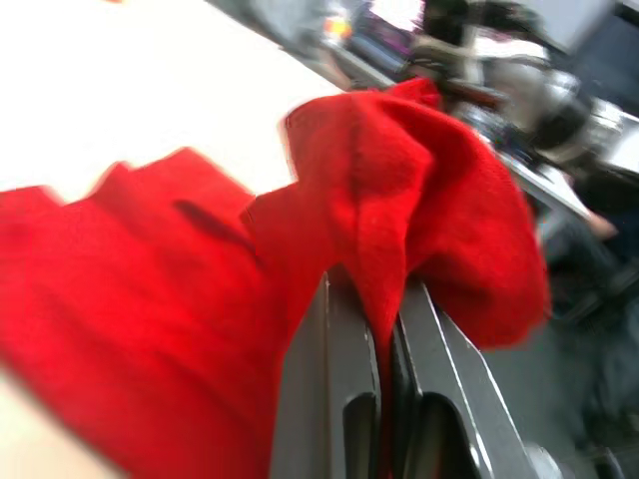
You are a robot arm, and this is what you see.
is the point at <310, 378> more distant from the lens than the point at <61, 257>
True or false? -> false
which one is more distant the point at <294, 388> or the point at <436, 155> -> the point at <436, 155>
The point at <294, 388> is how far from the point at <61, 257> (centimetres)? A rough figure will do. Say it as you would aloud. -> nineteen centimetres
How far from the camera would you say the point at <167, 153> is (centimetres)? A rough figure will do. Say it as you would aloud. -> thirty-two centimetres
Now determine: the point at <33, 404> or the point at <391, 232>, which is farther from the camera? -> the point at <33, 404>
